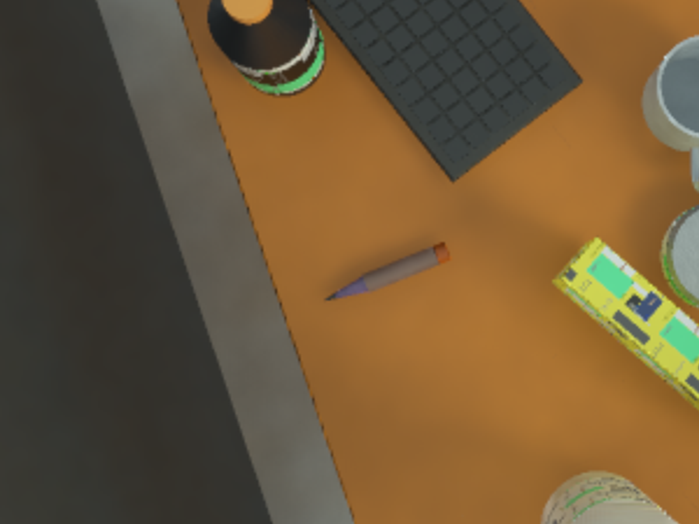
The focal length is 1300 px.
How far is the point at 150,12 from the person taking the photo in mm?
1793

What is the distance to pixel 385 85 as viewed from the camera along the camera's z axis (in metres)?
1.007

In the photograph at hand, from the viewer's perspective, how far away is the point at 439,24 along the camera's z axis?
100.6 cm

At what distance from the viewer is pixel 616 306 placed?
0.909m

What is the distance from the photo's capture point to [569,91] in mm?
1001

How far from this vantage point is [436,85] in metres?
1.001

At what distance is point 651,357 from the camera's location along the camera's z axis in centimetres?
91.2

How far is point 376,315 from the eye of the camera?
3.324 ft
